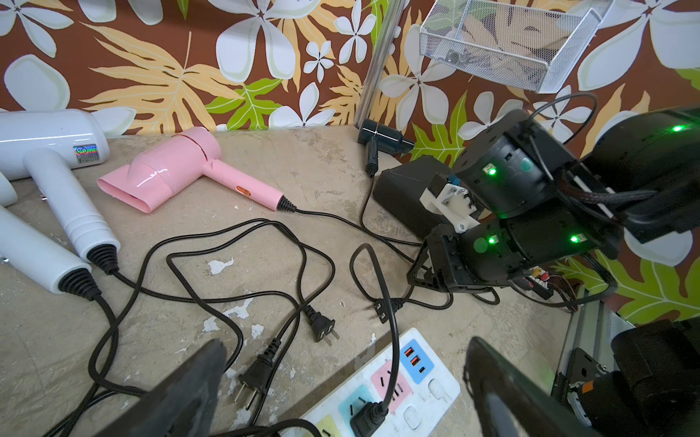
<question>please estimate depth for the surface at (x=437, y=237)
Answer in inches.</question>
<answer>11.1</answer>
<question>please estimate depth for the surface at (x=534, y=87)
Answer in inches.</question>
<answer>16.5</answer>
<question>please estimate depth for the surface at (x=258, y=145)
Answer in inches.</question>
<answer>22.1</answer>
